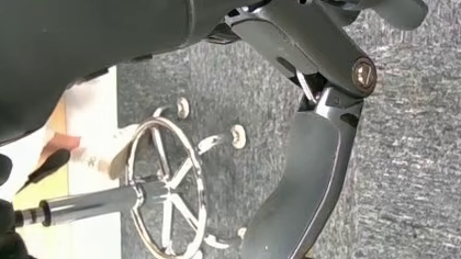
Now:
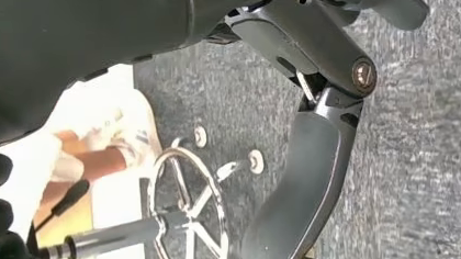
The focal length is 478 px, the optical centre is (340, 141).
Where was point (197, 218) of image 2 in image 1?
[175, 190]
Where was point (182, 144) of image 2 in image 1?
[164, 114]
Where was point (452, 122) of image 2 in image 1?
[437, 109]
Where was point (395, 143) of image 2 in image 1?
[379, 126]
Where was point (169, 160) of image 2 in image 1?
[150, 130]
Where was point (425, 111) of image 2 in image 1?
[410, 96]
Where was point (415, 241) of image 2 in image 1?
[392, 225]
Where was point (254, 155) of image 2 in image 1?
[236, 130]
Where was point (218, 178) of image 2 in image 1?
[199, 150]
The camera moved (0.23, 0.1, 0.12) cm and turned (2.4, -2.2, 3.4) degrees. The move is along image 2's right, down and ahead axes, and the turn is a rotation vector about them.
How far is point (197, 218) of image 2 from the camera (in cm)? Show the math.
Match in image 1: (175, 190)
Lens distortion: small
With the camera's turn undone = (175, 190) rotated by (-2.4, 2.2, -3.4) degrees = (198, 219)
Shift in x = 198 - 197 = 1 px, too small to triangulate
Estimated depth ≈ 92.1 cm
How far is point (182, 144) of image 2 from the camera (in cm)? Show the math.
Match in image 1: (164, 114)
Lens distortion: small
With the camera's turn undone = (164, 114) rotated by (-2.4, 2.2, -3.4) degrees = (184, 144)
Shift in x = 184 - 182 = 2 px, too small to triangulate
Estimated depth ≈ 101.0 cm
